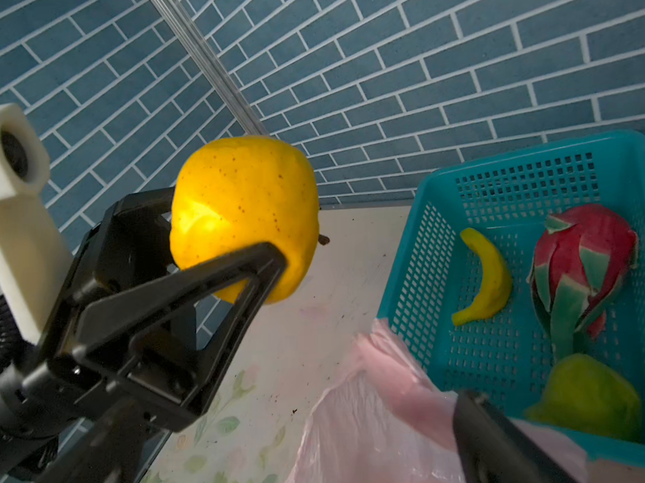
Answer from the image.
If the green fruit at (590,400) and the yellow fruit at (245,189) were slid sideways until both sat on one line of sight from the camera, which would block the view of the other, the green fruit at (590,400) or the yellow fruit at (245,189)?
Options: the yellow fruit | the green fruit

the yellow fruit

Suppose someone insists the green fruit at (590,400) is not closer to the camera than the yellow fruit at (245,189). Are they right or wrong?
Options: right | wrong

right

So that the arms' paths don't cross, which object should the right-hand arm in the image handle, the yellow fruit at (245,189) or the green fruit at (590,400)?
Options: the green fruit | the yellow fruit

the green fruit

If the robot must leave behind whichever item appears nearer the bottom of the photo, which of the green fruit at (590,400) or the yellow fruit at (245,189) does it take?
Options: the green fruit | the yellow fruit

the yellow fruit

